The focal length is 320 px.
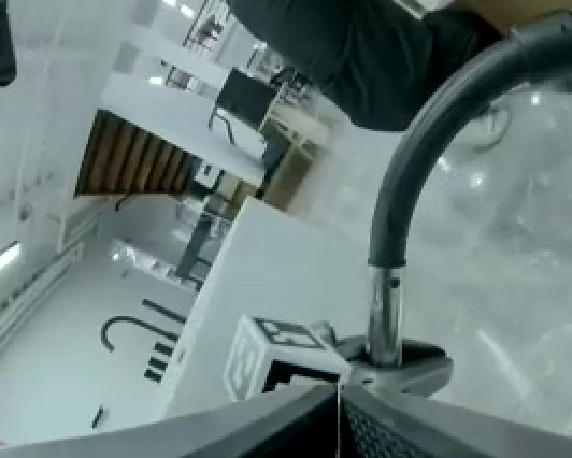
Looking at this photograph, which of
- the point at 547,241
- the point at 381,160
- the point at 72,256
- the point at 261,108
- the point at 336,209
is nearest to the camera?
the point at 547,241

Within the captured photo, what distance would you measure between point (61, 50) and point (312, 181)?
2.752 metres

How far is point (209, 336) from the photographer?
504 millimetres

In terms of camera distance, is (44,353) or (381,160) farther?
(44,353)

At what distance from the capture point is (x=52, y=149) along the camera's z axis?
3528 mm

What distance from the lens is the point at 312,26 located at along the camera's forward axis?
0.724m

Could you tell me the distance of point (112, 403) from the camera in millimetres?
3508

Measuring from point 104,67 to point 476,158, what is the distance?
4120 mm

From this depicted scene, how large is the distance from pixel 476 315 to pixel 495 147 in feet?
1.711

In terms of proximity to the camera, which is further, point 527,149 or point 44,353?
point 44,353

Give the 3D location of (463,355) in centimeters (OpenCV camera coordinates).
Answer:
(39.9, 29.5, 64.8)

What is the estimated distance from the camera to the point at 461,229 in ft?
2.795

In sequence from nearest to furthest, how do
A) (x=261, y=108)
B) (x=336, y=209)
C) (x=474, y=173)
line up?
(x=474, y=173) → (x=336, y=209) → (x=261, y=108)

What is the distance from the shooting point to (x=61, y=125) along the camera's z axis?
3.428m

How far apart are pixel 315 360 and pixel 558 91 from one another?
955mm

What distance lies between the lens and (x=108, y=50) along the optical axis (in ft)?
10.978

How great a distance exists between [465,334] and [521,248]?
24.1 cm

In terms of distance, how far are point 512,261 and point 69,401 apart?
4.450m

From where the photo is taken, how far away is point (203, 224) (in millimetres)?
3576

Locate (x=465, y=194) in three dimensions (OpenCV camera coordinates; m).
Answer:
(0.544, -0.107, 0.896)

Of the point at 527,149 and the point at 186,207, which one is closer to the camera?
the point at 527,149

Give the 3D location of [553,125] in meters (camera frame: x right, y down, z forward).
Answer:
(0.673, -0.269, 0.644)

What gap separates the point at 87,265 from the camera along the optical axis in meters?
4.913
